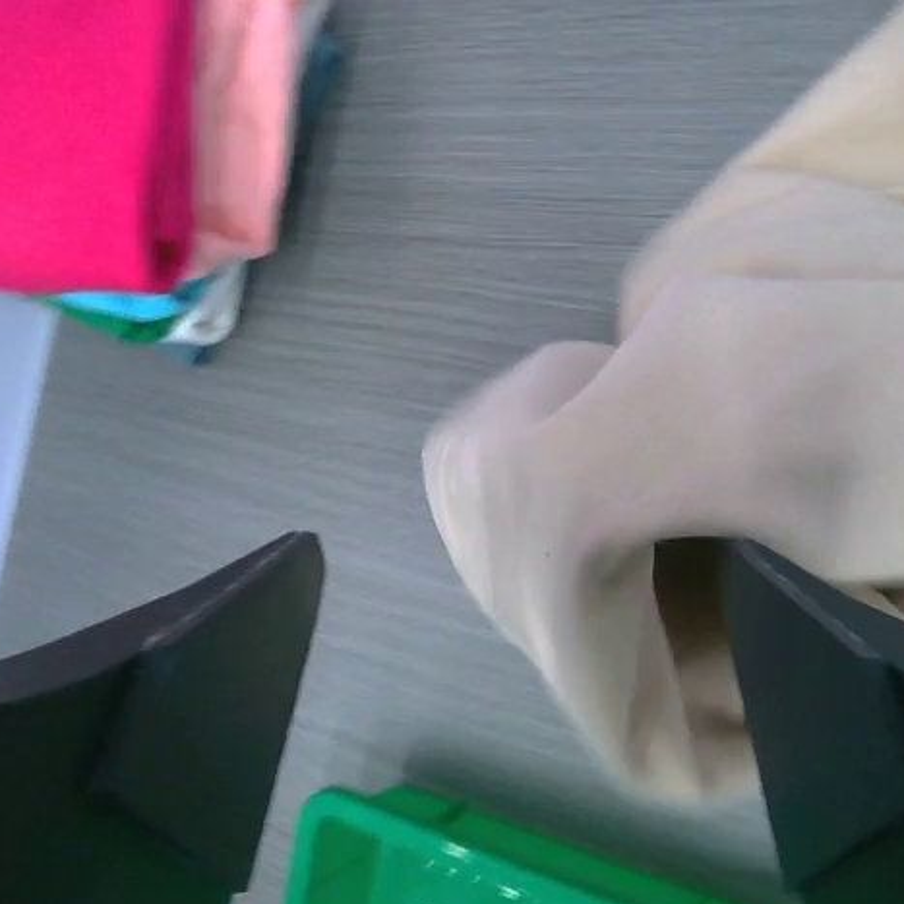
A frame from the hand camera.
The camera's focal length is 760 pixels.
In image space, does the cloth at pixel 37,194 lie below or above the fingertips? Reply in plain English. In the picture, the cloth at pixel 37,194 is above the fingertips.
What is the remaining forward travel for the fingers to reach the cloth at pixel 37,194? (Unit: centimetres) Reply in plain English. Measured along the approach axis, the fingertips are short of the cloth at pixel 37,194 by 22.6 cm.
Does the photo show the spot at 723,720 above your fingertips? No.
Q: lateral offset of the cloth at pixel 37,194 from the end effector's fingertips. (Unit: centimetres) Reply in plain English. The left/right displacement of the cloth at pixel 37,194 relative to the tool tip is 21.9 cm to the left.
